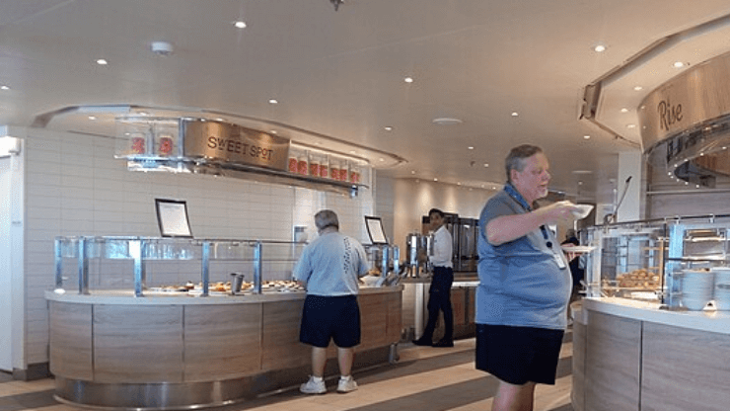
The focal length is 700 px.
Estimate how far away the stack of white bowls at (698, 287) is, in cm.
331.6
